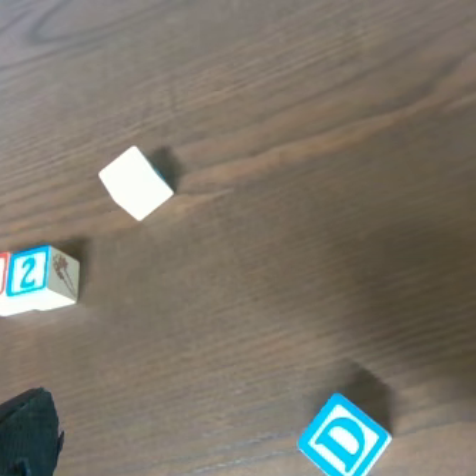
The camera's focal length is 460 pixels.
For pointing at the block near [344, 441], the required shift in the wrist image is down.
Lining my fingers up with the block near [344, 441] takes a sideways move of 29 millimeters to the right.
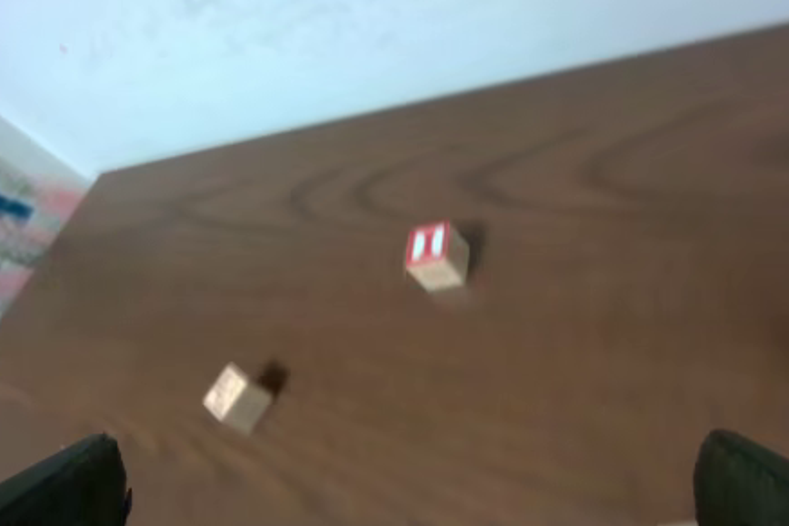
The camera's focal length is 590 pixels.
Lining my fingers up with the block near [436, 246] takes a sideways move of 20 millimeters to the right.
